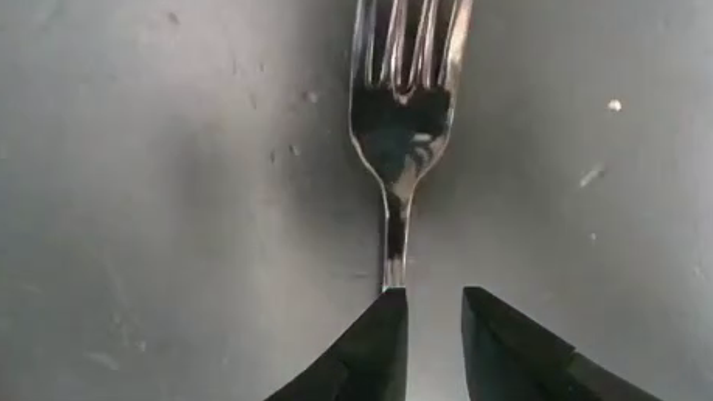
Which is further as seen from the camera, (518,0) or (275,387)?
(275,387)

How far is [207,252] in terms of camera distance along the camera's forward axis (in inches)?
5.39

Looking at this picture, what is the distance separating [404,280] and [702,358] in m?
0.10

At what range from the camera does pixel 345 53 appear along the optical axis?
12.4cm

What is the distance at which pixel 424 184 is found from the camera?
134 millimetres

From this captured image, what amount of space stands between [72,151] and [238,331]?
2.50 inches

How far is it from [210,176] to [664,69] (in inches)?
4.77

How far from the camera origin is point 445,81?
0.401 feet

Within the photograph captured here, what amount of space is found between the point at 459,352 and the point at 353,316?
0.04m

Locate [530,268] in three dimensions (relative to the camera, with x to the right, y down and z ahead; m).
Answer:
(0.051, 0.020, 0.143)

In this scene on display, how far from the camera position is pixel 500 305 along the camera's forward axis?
9.2 centimetres

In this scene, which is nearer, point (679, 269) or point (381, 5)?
point (381, 5)

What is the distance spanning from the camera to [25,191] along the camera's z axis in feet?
0.43

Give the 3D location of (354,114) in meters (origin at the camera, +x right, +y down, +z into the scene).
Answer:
(0.000, -0.021, 0.124)

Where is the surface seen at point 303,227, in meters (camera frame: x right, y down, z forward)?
(-0.014, 0.007, 0.136)

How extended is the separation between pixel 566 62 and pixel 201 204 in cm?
10.1

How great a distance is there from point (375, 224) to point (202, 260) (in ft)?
0.16

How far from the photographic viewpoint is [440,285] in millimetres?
143

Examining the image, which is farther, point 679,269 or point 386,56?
point 679,269

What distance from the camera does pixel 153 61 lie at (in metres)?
0.12

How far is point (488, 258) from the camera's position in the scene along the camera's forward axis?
0.14m
